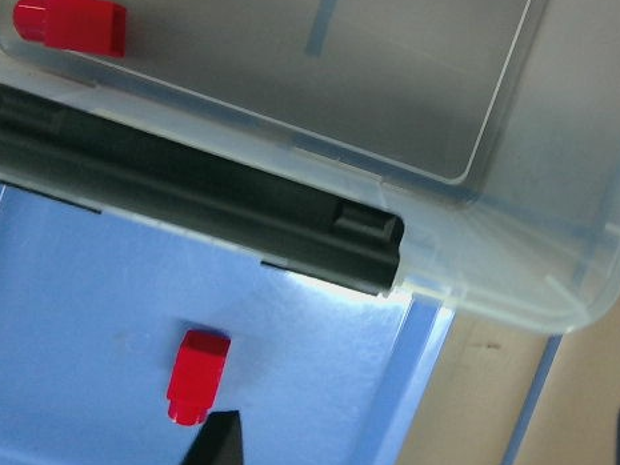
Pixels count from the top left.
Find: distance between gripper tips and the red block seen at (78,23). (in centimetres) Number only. 31.5
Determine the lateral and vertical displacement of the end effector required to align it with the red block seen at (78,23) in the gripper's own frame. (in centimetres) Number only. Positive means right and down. [-19.0, -13.6]
